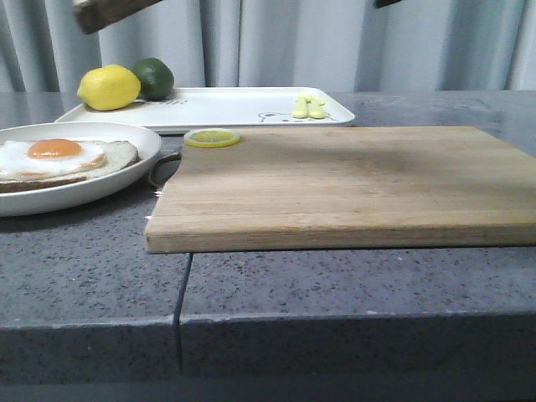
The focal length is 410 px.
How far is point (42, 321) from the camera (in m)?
0.201
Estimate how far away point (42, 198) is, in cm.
27.5
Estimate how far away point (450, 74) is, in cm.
89.1
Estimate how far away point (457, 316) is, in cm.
21.0
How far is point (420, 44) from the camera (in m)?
0.803
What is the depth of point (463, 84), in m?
0.872
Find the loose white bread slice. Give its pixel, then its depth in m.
(91, 19), 0.239 m
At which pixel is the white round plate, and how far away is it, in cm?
(41, 198), 27.5 cm
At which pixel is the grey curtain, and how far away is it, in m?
(353, 44), 0.775 m
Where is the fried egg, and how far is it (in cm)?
(49, 157), 33.9 cm
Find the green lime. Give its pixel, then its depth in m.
(157, 81), 0.652 m
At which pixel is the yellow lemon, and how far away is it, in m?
(114, 86), 0.590 m
